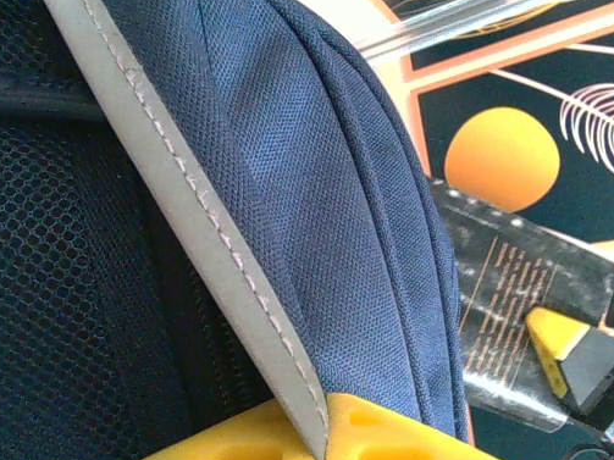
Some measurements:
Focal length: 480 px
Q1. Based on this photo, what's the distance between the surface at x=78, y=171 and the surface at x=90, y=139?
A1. Roughly 0.7 centimetres in a straight line.

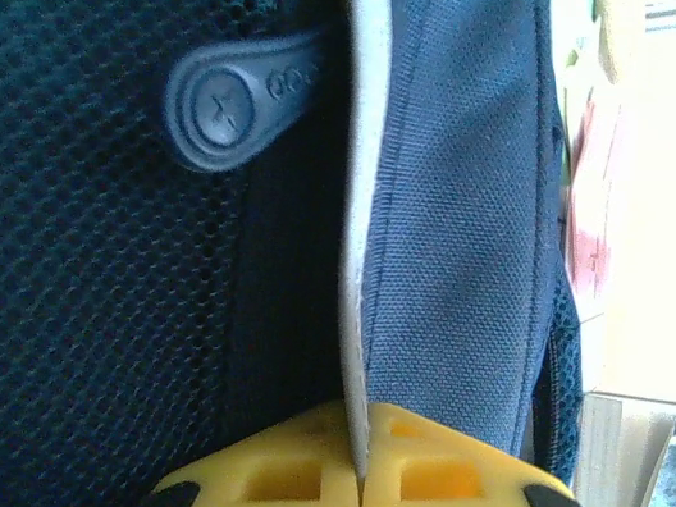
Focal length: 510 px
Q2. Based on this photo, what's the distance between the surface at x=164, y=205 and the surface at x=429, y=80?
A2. Roughly 5.4 centimetres in a straight line.

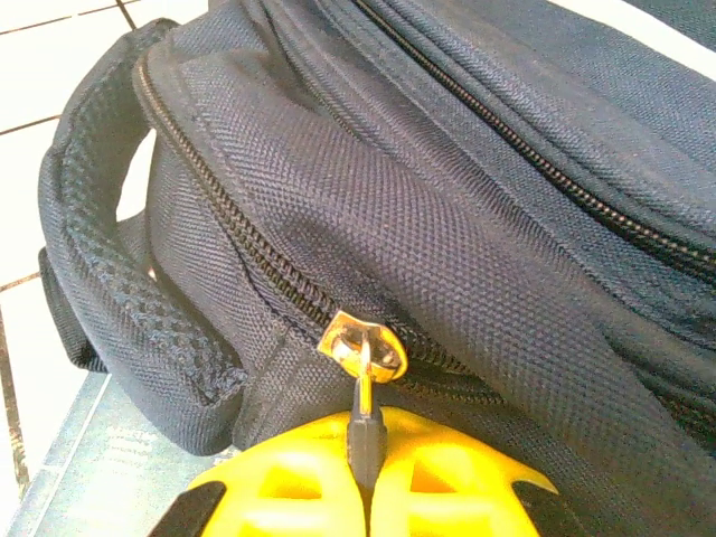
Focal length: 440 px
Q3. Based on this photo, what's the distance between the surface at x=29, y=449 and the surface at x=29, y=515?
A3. Roughly 2.3 centimetres in a straight line.

